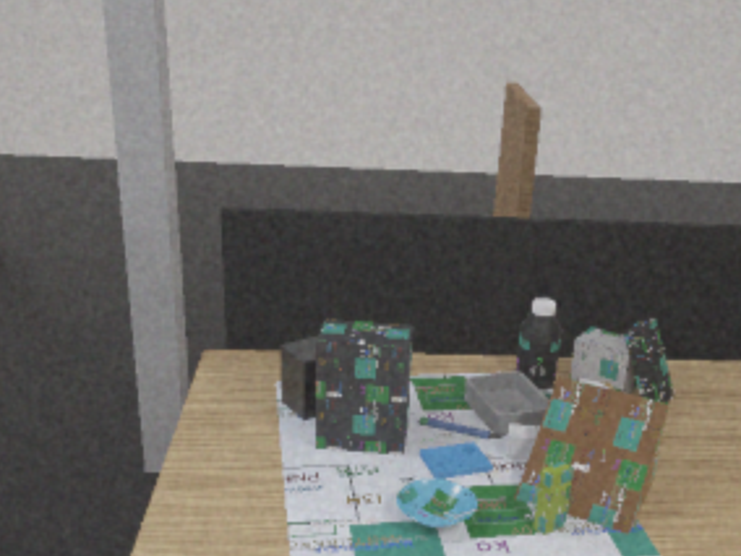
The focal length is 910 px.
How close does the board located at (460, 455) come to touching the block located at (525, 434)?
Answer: approximately 2.7 cm
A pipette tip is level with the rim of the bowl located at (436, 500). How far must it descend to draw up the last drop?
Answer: approximately 1.6 cm
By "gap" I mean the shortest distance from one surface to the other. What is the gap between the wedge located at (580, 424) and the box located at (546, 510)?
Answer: approximately 1.4 cm
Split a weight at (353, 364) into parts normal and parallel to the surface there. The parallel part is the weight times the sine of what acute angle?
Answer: approximately 90 degrees
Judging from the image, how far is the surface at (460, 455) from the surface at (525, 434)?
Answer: approximately 8.0 cm
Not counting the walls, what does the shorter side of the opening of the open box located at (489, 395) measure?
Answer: approximately 7.2 cm
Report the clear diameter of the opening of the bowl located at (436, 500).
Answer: approximately 8.1 cm
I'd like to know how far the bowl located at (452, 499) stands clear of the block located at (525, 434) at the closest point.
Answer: approximately 10.6 cm
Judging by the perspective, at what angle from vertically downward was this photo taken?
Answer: approximately 69 degrees
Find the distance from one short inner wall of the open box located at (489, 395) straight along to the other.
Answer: approximately 9.8 cm
